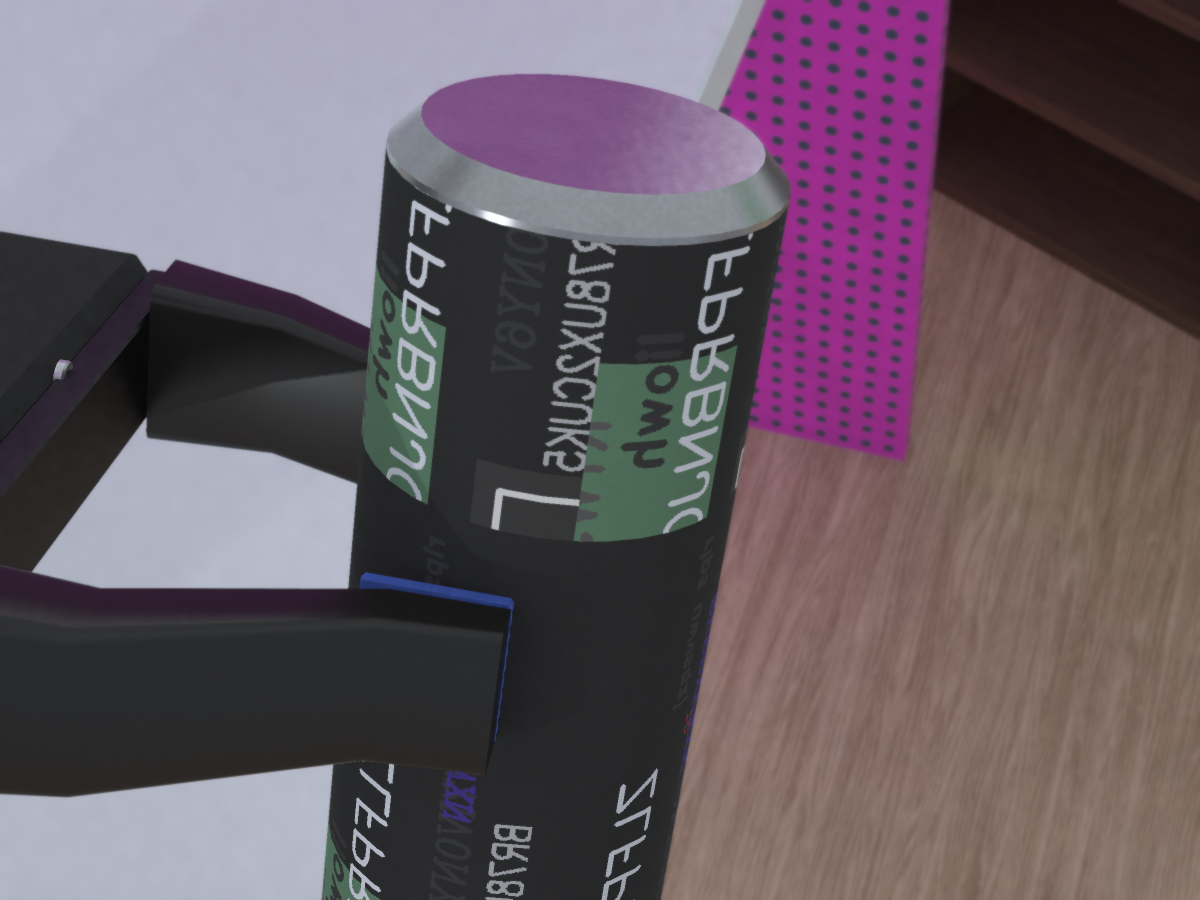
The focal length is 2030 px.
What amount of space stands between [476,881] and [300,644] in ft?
0.175

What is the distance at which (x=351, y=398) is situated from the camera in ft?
1.069

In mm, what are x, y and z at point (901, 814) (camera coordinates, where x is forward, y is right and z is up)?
(1384, 206, -249)

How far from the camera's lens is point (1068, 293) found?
165.6 centimetres

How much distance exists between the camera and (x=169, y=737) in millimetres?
254

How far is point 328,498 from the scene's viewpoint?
618 mm

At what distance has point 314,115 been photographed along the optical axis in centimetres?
72.1

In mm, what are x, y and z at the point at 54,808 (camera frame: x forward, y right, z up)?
(559, -151, -99)

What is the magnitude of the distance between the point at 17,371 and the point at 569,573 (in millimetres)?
95

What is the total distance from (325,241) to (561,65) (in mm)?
113

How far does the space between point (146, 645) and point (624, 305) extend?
0.234 ft

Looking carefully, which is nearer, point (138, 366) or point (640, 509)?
point (640, 509)

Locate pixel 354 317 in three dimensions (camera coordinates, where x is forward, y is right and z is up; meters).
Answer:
(0.661, -0.080, 0.043)

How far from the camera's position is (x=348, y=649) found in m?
0.256

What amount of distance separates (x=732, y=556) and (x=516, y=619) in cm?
126.2

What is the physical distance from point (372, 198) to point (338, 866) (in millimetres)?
420

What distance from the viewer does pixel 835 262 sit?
141.2cm

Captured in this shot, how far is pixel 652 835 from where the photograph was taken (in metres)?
0.296

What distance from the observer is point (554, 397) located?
25.1 centimetres

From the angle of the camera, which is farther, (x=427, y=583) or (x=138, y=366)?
(x=138, y=366)
